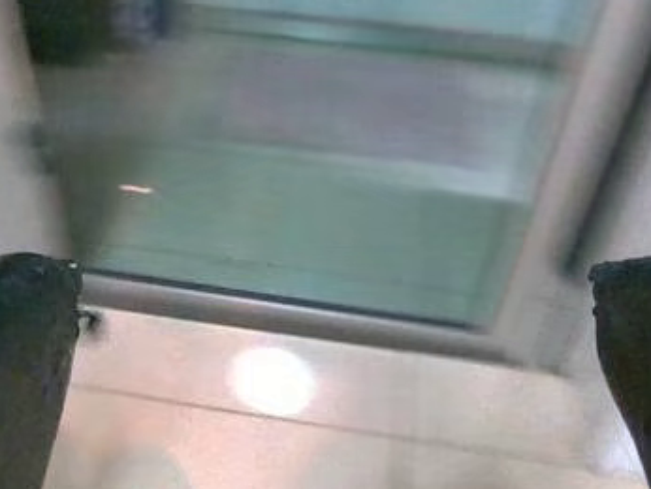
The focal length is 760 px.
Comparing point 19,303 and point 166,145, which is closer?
point 19,303

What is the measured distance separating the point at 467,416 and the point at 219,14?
1.663 ft

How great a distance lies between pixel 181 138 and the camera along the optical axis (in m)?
0.914

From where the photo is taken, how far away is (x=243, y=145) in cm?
91.0

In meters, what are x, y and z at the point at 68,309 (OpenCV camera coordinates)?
(-0.032, 0.008, 0.094)

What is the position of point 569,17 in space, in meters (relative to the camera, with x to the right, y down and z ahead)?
(0.216, -0.202, 0.682)

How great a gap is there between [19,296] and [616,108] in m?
0.723

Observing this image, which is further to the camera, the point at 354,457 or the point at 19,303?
the point at 354,457

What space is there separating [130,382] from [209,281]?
0.150 m

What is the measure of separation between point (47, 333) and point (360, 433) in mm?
781

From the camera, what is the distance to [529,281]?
916mm

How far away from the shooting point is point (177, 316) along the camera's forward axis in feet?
2.915

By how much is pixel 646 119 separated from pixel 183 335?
538 mm

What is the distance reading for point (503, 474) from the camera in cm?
82.2

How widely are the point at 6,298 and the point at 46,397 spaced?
15 millimetres

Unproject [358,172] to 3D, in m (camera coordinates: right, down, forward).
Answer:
(0.038, -0.087, 0.906)

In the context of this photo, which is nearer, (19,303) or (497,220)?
(19,303)

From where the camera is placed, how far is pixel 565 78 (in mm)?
719

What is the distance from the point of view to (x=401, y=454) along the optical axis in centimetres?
83.1

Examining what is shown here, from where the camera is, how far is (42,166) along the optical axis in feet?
2.759

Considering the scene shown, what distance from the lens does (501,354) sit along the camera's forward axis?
0.874 metres
